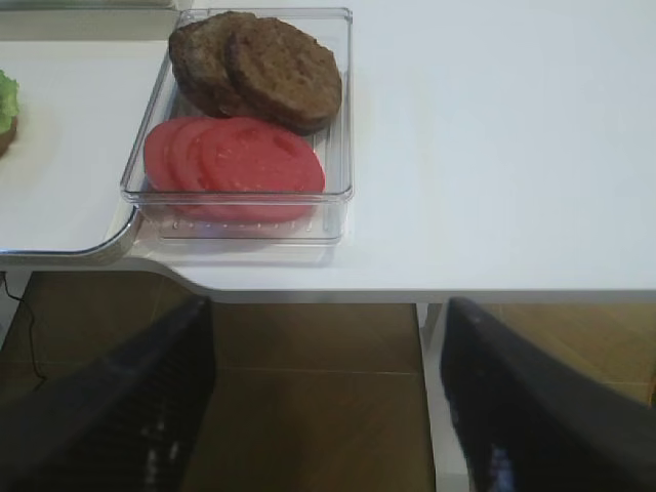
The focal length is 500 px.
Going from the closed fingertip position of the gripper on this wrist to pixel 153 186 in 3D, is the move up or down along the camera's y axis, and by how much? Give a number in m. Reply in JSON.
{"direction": "up", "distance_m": 0.051}

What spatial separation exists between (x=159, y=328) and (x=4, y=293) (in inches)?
50.79

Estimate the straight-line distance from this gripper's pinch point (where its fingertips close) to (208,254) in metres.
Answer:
0.211

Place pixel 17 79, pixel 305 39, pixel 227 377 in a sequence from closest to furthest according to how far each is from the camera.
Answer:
pixel 305 39 < pixel 17 79 < pixel 227 377

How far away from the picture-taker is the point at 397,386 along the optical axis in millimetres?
1047

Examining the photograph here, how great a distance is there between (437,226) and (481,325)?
9.25 inches

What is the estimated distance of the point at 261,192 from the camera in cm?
28.4

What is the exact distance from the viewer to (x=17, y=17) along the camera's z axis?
1.451 ft

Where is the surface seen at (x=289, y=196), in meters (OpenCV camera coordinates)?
(-0.023, -0.019, 0.284)

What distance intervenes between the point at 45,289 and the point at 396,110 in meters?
1.133

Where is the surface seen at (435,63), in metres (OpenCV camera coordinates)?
(0.090, -0.144, 0.433)

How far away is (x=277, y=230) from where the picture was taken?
0.317 m

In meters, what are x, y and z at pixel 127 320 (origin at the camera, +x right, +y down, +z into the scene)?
(-0.473, 0.209, 1.173)

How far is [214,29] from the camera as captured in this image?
35.4 cm

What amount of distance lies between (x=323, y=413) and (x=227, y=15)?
0.841m

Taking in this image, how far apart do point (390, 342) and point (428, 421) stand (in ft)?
0.585

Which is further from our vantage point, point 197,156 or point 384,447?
point 384,447

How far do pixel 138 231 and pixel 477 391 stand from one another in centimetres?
27.4

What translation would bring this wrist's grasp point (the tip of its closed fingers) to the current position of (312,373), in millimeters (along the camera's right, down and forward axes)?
(-39, 279, 944)

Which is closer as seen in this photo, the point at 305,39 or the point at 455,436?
the point at 305,39

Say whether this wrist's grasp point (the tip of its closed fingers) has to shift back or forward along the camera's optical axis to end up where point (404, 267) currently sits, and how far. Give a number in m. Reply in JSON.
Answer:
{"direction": "forward", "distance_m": 0.190}

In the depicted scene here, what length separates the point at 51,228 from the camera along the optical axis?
1.078 feet

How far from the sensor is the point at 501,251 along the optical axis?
1.045ft

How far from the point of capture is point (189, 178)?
0.300m

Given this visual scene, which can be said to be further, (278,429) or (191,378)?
(278,429)

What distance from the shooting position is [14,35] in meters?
0.452

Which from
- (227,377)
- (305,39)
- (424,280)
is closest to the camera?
(424,280)
